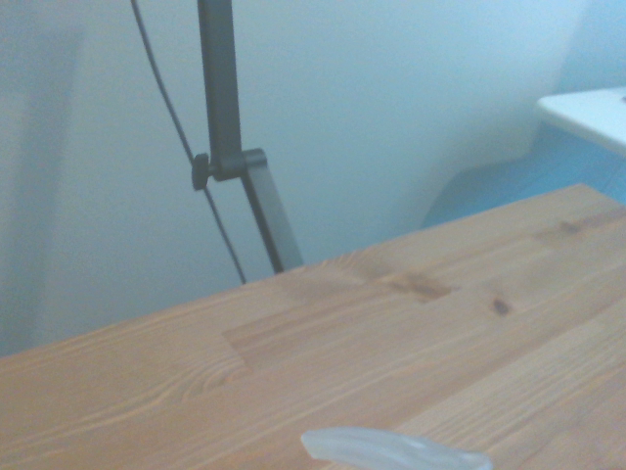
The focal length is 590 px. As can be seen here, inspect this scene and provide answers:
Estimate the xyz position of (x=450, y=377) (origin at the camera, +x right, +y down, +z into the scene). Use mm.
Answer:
(98, 95, 415)

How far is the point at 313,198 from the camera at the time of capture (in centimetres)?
92.4

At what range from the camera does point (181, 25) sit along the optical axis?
2.248 feet

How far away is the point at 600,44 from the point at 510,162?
28.6cm

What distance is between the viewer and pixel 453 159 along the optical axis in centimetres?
108.8

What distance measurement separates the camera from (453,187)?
1.13 metres

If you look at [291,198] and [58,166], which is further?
[291,198]

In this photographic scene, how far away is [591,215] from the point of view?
0.68m

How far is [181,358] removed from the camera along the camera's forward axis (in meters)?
0.39

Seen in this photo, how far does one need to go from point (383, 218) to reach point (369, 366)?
0.66 metres

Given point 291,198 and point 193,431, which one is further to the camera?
point 291,198

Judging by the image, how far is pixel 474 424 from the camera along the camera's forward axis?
1.254 feet

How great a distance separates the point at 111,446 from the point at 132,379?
0.05 meters

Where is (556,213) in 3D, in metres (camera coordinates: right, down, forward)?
(0.274, -0.031, 0.666)

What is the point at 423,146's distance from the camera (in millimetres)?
1020

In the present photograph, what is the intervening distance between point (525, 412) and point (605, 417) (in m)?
0.06

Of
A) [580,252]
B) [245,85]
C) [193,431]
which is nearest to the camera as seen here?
[193,431]

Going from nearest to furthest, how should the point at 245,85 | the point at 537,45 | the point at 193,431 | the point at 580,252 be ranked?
the point at 193,431
the point at 580,252
the point at 245,85
the point at 537,45

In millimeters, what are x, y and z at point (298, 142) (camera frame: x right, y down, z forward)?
(-16, -143, 850)

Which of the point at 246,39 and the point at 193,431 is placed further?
the point at 246,39

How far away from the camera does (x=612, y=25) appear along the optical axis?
1.18m

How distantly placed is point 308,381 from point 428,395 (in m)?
0.08

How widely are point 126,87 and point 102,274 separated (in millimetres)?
251
